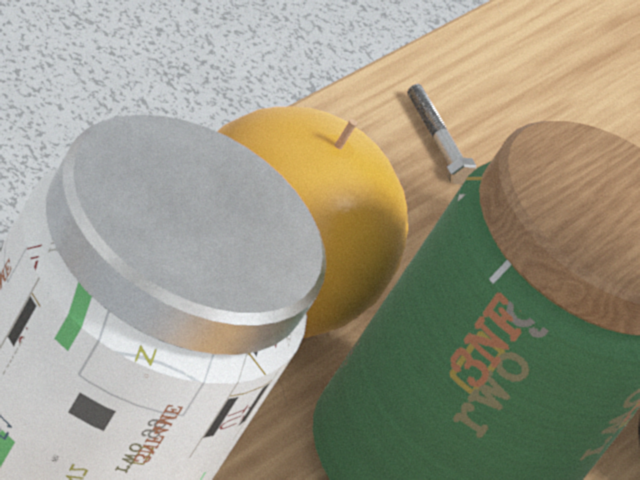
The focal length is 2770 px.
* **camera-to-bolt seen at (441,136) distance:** 0.95 metres.
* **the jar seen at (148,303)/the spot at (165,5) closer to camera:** The jar seen at (148,303).
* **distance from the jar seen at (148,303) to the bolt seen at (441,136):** 0.31 metres.
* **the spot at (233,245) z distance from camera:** 0.68 metres.
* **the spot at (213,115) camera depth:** 2.24 metres.
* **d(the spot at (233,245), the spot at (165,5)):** 1.66 metres.
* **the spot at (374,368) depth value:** 0.79 metres.
